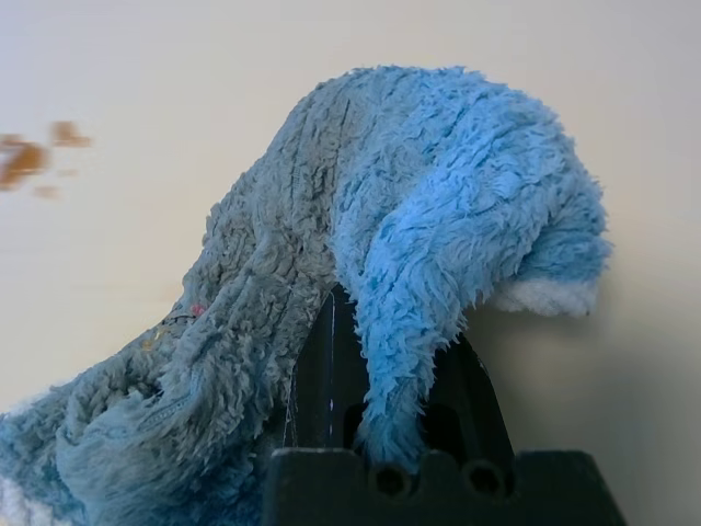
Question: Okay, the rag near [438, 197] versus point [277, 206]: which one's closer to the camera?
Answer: the rag near [438, 197]

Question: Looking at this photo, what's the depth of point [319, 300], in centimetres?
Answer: about 10.9 centimetres

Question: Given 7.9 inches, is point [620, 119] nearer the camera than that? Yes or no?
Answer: yes

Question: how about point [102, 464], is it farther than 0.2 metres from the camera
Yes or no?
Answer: no

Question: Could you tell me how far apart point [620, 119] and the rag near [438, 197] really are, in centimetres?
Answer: about 9.1 centimetres

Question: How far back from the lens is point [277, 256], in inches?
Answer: about 4.4 inches

